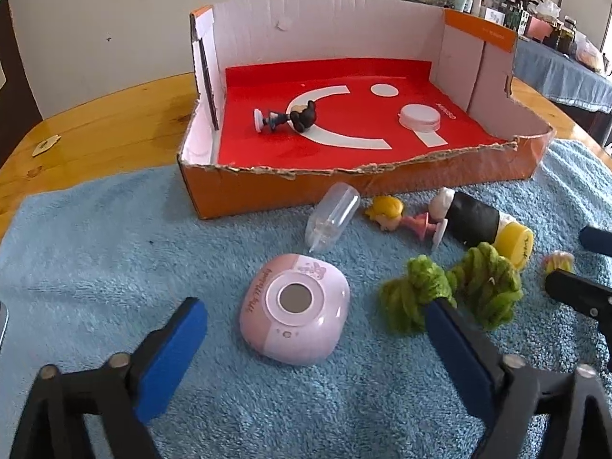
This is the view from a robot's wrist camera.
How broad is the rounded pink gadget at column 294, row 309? 44 millimetres
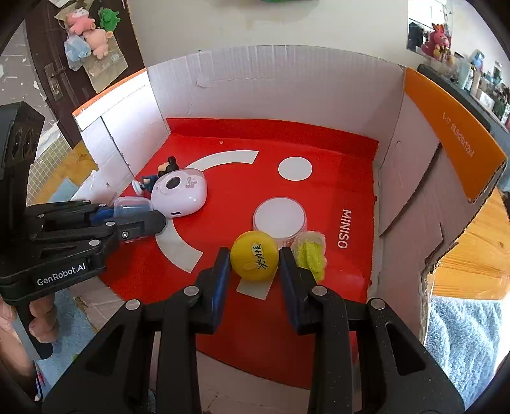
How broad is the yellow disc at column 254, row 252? 28 millimetres
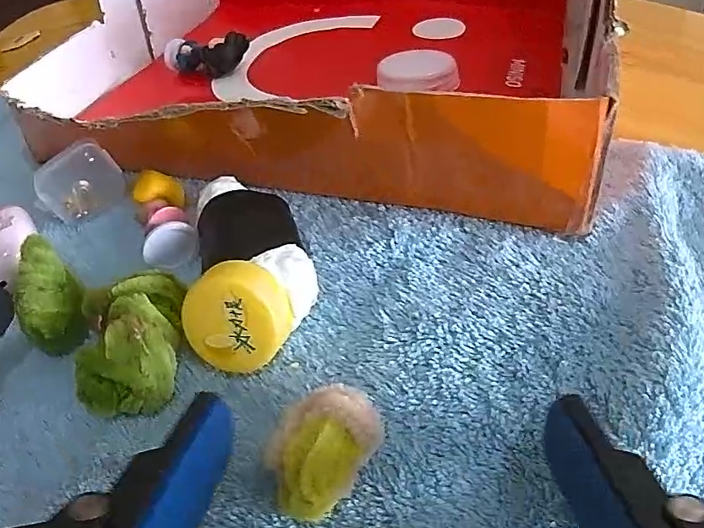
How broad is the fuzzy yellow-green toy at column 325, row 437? 22 millimetres
